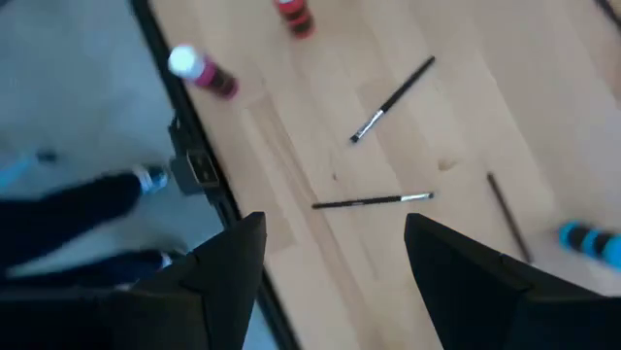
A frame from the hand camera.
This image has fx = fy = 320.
Q1. Looking at this frame, how far are the fingertips from the brush seen at (374,201) (centimetres)?
A1. 26.6

